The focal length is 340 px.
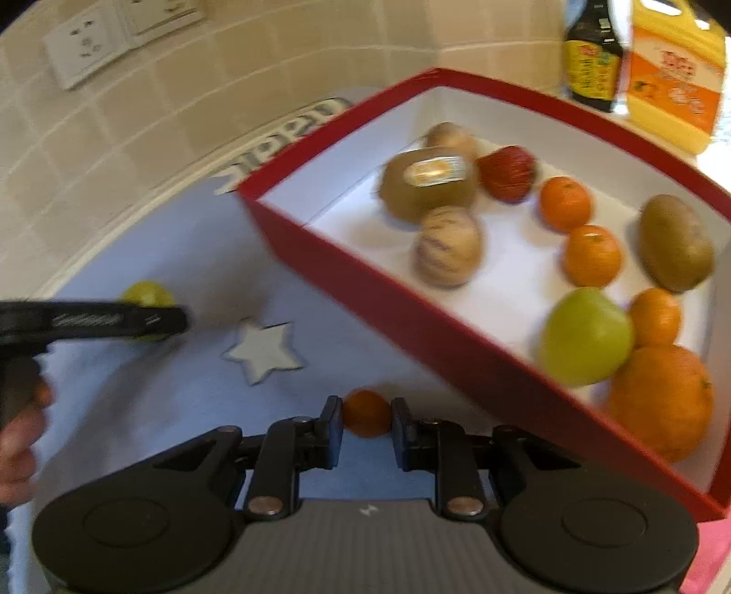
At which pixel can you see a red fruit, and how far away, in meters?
(507, 171), 0.206 meters

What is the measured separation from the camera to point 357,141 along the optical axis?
0.24 meters

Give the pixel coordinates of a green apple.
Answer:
[586,336]

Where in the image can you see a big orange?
(662, 400)

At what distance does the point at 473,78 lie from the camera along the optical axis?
0.23m

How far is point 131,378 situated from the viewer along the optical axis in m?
0.21

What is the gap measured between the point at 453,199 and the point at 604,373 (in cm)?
13.0

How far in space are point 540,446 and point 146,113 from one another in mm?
437

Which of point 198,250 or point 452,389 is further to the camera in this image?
point 198,250

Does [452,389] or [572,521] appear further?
[452,389]

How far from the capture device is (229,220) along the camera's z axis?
0.948 feet

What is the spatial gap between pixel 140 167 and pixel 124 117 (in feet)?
0.22

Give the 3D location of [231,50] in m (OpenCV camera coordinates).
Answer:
(-0.160, -0.313, 0.274)

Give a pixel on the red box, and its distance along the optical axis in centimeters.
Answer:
(365, 292), 15.6 centimeters

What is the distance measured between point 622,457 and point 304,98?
1.571ft

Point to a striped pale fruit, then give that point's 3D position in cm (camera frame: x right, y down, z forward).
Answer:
[448,246], at (4.1, -3.9, 17.0)

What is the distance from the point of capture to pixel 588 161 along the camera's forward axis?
211 mm

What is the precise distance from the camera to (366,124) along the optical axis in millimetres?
234

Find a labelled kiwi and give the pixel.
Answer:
(427, 182)

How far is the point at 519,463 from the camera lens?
0.07 metres

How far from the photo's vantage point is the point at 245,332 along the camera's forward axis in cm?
21.3

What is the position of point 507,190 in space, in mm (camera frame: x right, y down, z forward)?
(98, -93, 215)

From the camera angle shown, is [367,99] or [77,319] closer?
[77,319]
